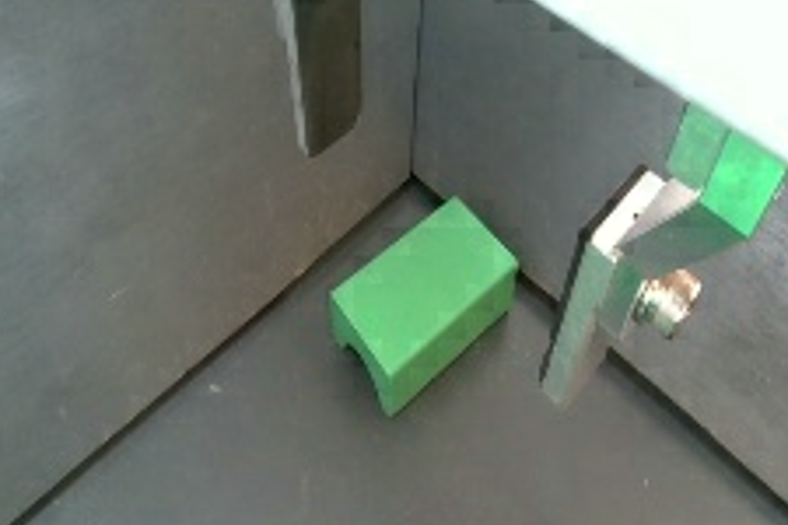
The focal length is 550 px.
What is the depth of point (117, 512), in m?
0.30
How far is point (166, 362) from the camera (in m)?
0.32
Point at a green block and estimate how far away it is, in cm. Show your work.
Location: (446, 281)
Endpoints: (363, 354), (492, 236)
Span in the image = √((492 - 363)² + (354 - 236)²) = 175 px
True span ≈ 10.1 cm
Distance from the camera = focal length × true span / span in the image = 550 × 10.1 / 175 = 31.7 cm
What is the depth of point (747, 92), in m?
0.06
